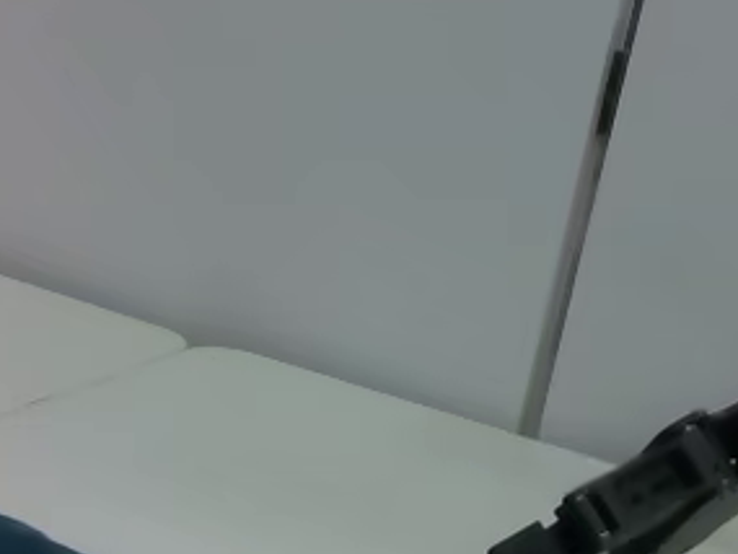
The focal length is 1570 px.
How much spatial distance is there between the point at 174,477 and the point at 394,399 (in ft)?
0.68

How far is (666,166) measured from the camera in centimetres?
80.4

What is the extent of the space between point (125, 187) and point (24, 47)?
10.2 cm

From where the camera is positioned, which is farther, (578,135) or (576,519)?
(578,135)

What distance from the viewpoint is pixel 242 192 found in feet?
2.90

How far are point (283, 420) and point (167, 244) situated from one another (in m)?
0.18

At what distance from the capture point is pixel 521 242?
83.4cm

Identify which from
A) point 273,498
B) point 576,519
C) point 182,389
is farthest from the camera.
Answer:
point 182,389

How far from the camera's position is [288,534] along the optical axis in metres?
0.63

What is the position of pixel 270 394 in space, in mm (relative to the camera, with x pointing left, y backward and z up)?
(51, -808, -61)

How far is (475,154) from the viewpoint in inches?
32.93

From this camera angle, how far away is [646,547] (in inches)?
20.30

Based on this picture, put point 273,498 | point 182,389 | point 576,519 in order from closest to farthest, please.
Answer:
point 576,519 → point 273,498 → point 182,389

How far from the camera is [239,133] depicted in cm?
88.1

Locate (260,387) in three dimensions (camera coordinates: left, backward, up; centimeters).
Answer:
(5.7, -81.9, -5.8)

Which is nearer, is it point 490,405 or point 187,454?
point 187,454

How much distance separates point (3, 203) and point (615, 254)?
0.37 metres

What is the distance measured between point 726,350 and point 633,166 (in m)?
0.10

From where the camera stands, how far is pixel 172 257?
2.971ft

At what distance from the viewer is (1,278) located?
92.5cm

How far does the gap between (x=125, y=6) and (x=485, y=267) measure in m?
0.25

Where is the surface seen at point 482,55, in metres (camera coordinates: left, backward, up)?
(-0.059, -0.828, 0.115)
